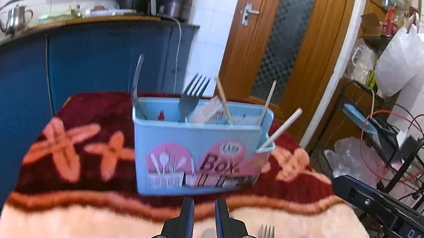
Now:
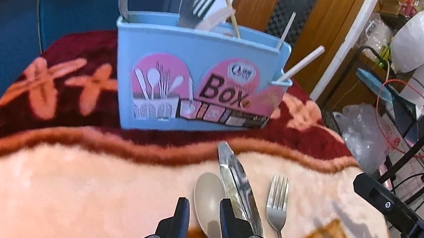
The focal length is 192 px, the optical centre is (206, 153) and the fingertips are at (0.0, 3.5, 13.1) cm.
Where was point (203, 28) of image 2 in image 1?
[199, 120]
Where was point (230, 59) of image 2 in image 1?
[221, 141]
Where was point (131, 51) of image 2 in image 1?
[146, 141]
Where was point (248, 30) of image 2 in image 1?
[236, 105]
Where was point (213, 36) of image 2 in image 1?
[207, 128]
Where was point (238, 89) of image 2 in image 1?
[229, 161]
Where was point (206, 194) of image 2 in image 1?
out of view
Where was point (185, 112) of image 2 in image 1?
[189, 182]
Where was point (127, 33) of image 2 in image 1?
[143, 129]
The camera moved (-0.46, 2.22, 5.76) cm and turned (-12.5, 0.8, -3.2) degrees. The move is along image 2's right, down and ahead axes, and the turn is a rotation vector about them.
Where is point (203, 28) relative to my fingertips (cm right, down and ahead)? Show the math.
Same point in image 1: (199, 120)
Lens distortion: too large to triangulate
Estimated depth ≈ 12.9 cm
Right of the camera ≈ -0.3 cm
Down from the camera ≈ -10.0 cm
From the fingertips = (right, down, depth) - fingertips = (-0.3, -10.0, 12.9) - (0.0, 3.5, 13.1) = (-0.3, -13.5, -0.2) cm
Between the fingers? no
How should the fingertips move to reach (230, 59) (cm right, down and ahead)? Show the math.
Same point in image 1: (221, 141)
Lens distortion: too large to triangulate
Estimated depth ≈ 14.9 cm
Right of the camera ≈ 2.1 cm
Down from the camera ≈ -8.1 cm
From the fingertips = (right, down, depth) - fingertips = (2.1, -8.1, 14.9) - (0.0, 3.5, 13.1) = (2.1, -11.6, 1.8) cm
Between the fingers? no
